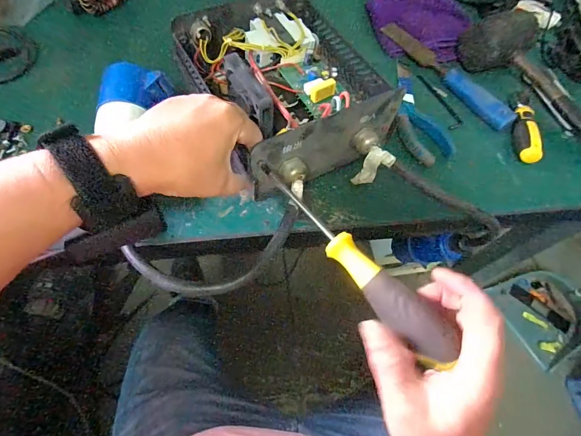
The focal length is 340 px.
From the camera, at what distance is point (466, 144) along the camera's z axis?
437 mm

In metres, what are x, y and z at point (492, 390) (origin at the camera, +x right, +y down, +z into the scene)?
(0.116, 0.098, 0.204)

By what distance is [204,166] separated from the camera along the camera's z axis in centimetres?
24.0

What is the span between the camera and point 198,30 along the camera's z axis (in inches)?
14.53

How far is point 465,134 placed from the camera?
44.4 centimetres

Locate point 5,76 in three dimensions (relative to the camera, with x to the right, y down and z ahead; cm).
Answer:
(-36.9, -18.3, 41.6)

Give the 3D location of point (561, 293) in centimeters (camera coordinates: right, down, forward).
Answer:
(90.7, 25.0, 118.4)

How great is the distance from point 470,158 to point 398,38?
222mm

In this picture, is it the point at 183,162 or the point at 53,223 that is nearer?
the point at 53,223

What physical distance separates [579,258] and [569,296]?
320 mm

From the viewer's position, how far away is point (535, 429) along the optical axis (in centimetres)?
116.8

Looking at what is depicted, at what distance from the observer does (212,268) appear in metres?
0.376

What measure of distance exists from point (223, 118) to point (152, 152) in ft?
0.185

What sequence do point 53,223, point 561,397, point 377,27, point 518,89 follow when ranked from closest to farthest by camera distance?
1. point 53,223
2. point 518,89
3. point 377,27
4. point 561,397

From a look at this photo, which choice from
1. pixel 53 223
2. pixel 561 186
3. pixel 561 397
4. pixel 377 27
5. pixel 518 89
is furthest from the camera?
pixel 561 397

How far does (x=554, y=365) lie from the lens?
44.53 inches

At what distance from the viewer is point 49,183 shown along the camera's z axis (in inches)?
7.47

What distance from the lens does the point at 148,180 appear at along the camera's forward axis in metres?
0.221

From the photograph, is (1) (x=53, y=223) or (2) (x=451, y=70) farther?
(2) (x=451, y=70)

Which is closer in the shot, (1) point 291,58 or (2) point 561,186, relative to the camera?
(1) point 291,58

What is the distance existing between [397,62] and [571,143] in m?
0.245

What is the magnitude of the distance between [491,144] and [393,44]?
202mm

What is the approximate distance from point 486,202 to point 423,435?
289 mm
